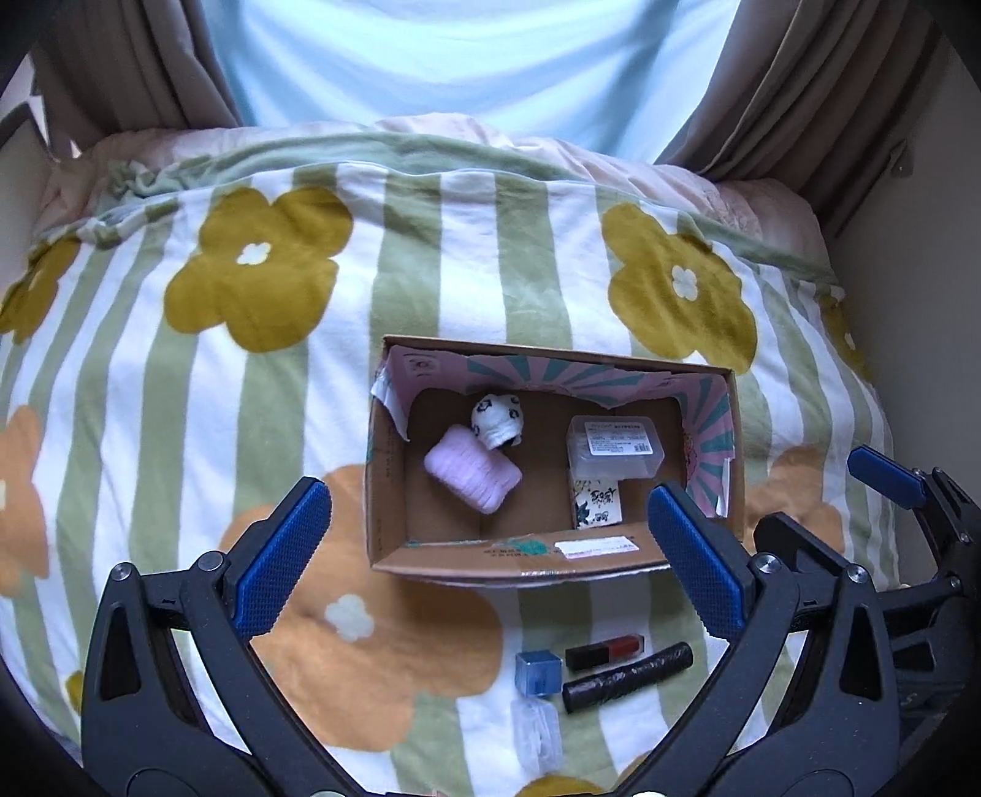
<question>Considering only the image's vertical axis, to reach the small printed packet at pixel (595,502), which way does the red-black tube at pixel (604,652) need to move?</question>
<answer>up</answer>
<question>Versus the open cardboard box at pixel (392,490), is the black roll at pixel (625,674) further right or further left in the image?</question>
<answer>right</answer>
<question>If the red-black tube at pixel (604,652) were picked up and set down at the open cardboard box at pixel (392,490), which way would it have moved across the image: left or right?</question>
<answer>left</answer>
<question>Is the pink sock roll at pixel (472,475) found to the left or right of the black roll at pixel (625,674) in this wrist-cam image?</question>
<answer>left</answer>
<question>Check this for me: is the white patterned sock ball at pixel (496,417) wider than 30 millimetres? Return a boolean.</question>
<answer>true</answer>
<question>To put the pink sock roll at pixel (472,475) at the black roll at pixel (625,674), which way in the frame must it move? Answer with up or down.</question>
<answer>down</answer>
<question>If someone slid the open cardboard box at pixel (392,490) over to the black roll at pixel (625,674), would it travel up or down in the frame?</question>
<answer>down</answer>
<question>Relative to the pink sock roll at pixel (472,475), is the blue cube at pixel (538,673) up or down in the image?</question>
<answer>down</answer>
